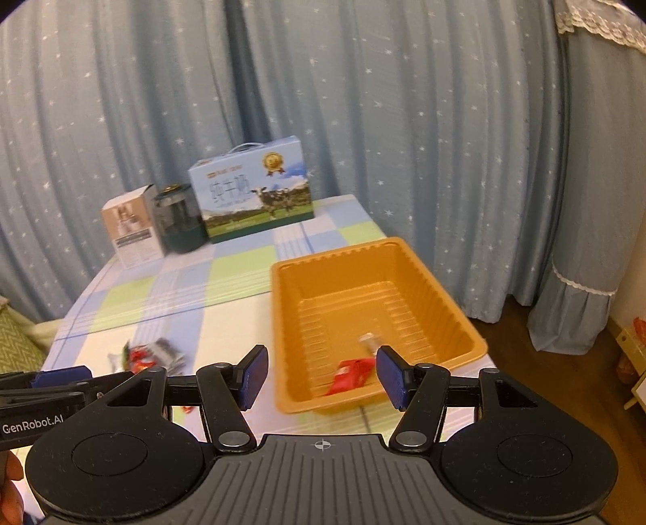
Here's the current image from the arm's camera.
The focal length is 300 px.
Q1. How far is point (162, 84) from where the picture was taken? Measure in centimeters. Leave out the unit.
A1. 70.8

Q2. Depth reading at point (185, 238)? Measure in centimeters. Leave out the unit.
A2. 71.2

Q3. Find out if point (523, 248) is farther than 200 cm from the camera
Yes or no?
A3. no

